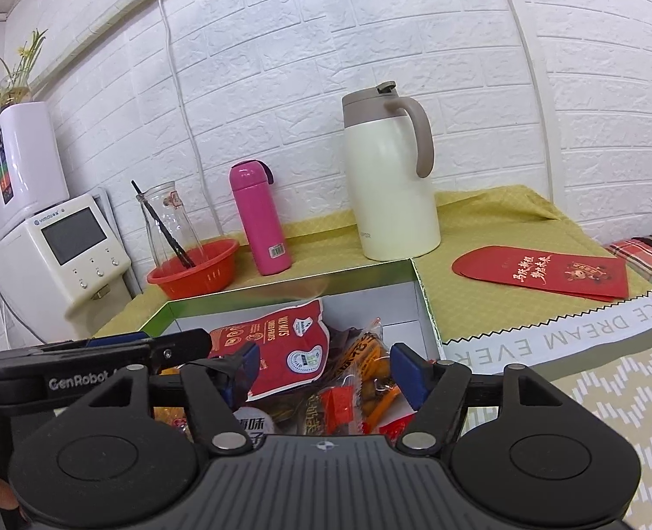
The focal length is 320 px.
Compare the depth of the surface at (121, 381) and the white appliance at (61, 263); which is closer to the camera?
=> the surface at (121, 381)
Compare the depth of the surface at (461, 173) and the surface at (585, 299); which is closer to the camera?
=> the surface at (585, 299)
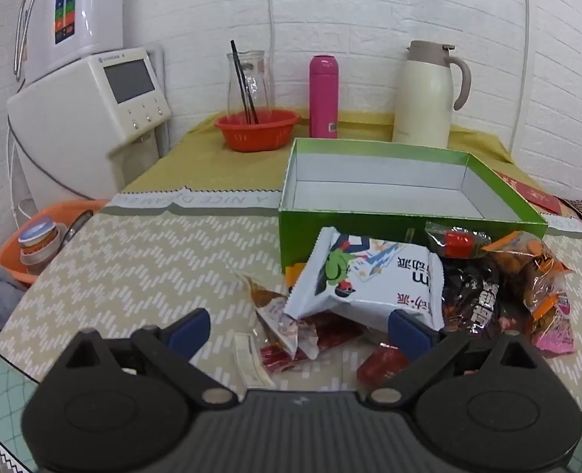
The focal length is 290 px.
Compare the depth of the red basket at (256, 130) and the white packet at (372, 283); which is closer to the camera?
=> the white packet
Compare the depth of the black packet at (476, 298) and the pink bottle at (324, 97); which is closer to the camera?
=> the black packet
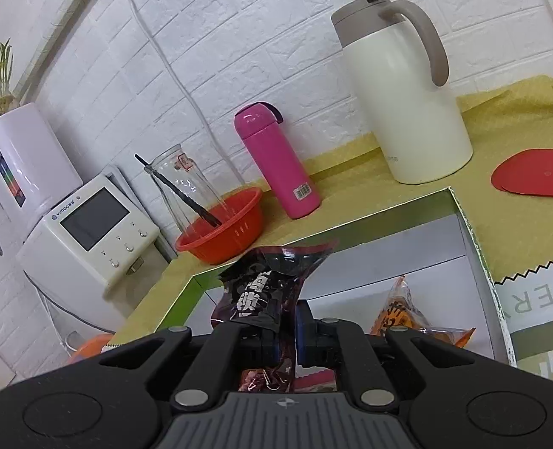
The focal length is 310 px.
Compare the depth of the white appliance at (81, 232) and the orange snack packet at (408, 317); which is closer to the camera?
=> the orange snack packet
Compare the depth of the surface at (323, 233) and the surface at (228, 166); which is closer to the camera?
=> the surface at (323, 233)
